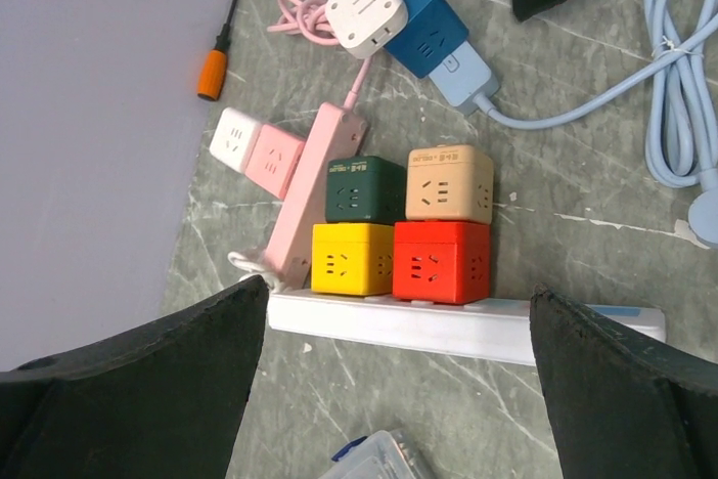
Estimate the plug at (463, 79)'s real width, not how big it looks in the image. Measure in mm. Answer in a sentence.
Side to side, the width of the plug at (463, 79) is about 44 millimeters.

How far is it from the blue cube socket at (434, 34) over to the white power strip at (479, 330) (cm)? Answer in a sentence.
The Euclidean distance from the blue cube socket at (434, 34) to the white power strip at (479, 330) measures 23.8 centimeters.

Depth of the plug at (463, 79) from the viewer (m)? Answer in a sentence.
Measured from the camera, the plug at (463, 79) is 0.377 meters away.

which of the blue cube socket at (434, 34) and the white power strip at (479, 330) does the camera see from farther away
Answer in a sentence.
When the blue cube socket at (434, 34) and the white power strip at (479, 330) are compared by camera distance, the farther is the blue cube socket.

